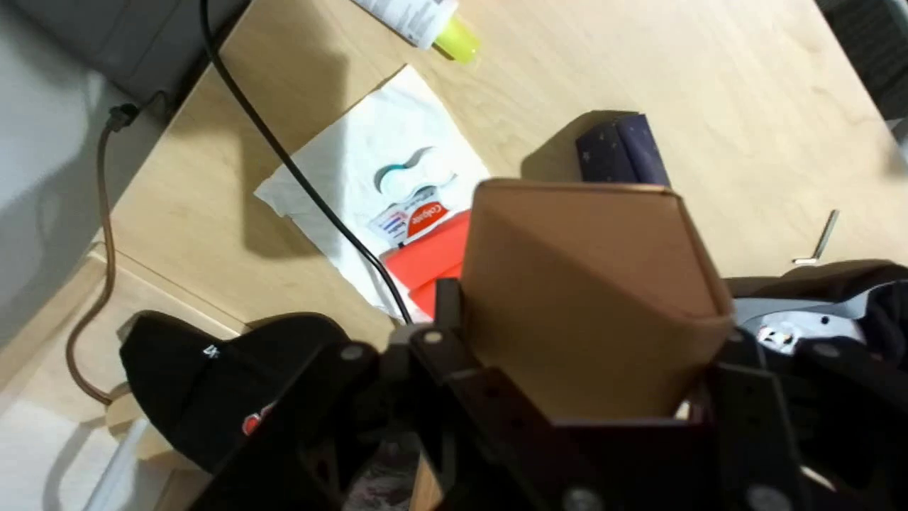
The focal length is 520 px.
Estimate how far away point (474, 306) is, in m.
0.151
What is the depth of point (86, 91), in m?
0.948
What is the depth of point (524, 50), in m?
0.389
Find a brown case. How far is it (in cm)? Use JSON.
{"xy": [597, 300], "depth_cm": 11.9}
